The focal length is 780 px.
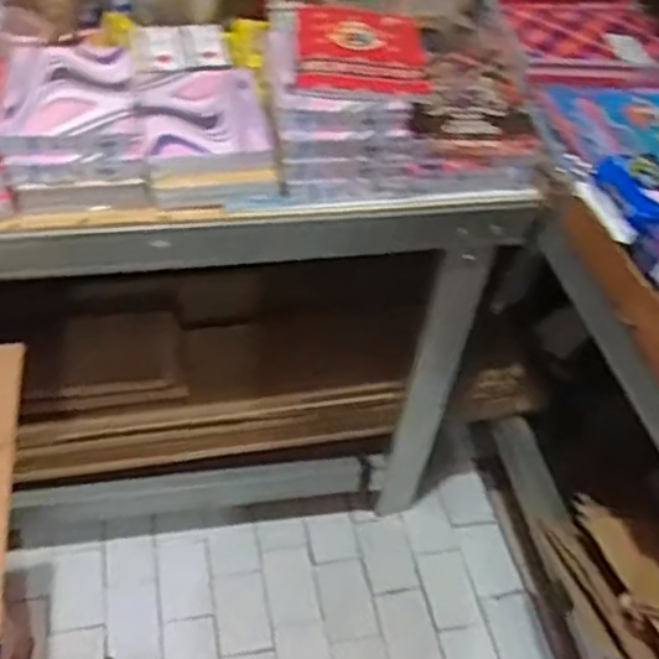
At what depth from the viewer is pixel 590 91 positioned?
3.921 ft

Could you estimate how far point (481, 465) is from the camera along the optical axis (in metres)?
1.676

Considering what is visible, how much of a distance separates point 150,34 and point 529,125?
1.869 feet

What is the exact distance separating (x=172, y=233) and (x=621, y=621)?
2.483 ft

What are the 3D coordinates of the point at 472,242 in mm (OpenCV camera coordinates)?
(197, -121, 1088)

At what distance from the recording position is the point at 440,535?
61.92 inches

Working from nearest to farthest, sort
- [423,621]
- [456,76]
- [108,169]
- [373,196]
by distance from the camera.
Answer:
[108,169]
[373,196]
[456,76]
[423,621]

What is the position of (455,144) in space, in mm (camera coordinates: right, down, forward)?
(163, -240, 1013)

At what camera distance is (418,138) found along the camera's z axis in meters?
0.987

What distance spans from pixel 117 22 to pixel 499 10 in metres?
0.623

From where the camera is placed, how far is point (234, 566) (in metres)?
1.462

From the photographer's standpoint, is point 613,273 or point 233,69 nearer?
point 613,273

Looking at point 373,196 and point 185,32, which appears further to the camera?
point 185,32

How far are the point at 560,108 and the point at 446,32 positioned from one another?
20.6cm

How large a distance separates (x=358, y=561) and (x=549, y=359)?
0.566 metres

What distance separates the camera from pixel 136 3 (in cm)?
124.9

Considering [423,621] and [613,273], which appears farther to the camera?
[423,621]

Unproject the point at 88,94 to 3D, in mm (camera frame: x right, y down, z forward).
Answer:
(-307, -299, 967)

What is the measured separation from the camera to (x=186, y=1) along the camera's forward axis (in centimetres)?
122.8

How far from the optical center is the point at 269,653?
4.478 ft

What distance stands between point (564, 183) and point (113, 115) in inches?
23.18

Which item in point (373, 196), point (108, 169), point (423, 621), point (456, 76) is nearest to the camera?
point (108, 169)

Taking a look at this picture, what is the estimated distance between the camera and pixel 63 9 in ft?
3.870
